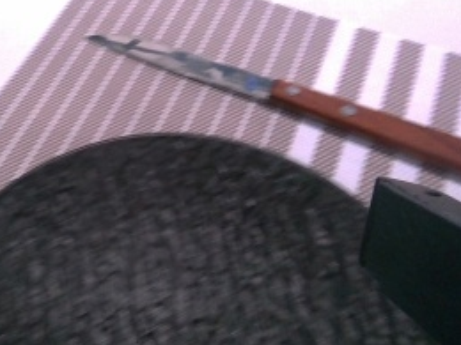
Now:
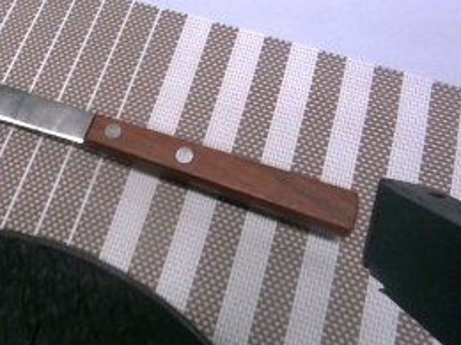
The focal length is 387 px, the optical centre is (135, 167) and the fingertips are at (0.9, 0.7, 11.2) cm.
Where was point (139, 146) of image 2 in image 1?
[312, 102]
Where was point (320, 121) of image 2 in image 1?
[452, 100]
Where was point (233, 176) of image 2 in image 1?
[388, 128]
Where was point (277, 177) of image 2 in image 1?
[424, 131]
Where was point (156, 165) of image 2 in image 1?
[324, 117]
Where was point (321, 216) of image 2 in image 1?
[460, 161]
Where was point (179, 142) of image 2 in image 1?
[344, 102]
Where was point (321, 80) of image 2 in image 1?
[451, 71]
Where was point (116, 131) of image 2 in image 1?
[295, 90]
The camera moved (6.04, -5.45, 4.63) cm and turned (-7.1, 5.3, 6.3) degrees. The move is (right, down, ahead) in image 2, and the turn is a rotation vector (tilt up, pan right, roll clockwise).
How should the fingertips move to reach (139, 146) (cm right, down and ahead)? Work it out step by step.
Same point in image 1: (312, 102)
Lens distortion: small
Without the rotation = (312, 102) rotated by (7.1, -5.3, -6.3) degrees = (265, 38)
Shift in x = 265 - 139 = 126 px
Pixels from centre = 265 - 135 = 130 px
Depth = (focal length · move right - pixels from centre · move ahead) / shift = (387 · 6.04 - 130 · 4.63) / 126 = (2337.48 - 601.9) / 126 = 1735.58 / 126 = 13.8 cm
Right of the camera = (x - centre x) · depth / focal length = (139 - 135) · 13.8 / 387 = 0.1 cm
Down from the camera = (y - centre y) · depth / focal length = (146 - 167) · 13.8 / 387 = -0.7 cm
From the fingertips = (right, down, depth) - fingertips = (0.1, -0.7, 13.8) - (0.9, 0.7, 11.2) = (-0.8, -1.4, 2.6) cm
Is that point where the fingertips would close? no
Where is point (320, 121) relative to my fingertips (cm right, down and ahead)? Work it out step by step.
Same point in image 1: (452, 100)
Lens distortion: small
Without the rotation = (452, 100) rotated by (7.1, -5.3, -6.3) degrees = (394, 24)
Shift in y = 24 - 121 = -97 px
Pixels from centre = 24 - 167 = -143 px
Depth = (focal length · move down - pixels from centre · move ahead) / shift = (387 · (-5.45) - (-143) · 4.63) / (-97) = (-2109.15 - (-662.09)) / (-97) = -1447.06 / (-97) = 14.9 cm
Right of the camera = (x - centre x) · depth / focal length = (320 - 135) · 14.9 / 387 = 7.1 cm
Down from the camera = (y - centre y) · depth / focal length = (121 - 167) · 14.9 / 387 = -1.8 cm
From the fingertips = (right, down, depth) - fingertips = (7.1, -1.8, 14.9) - (0.9, 0.7, 11.2) = (6.2, -2.5, 3.7) cm
Is that point where the fingertips would close? no
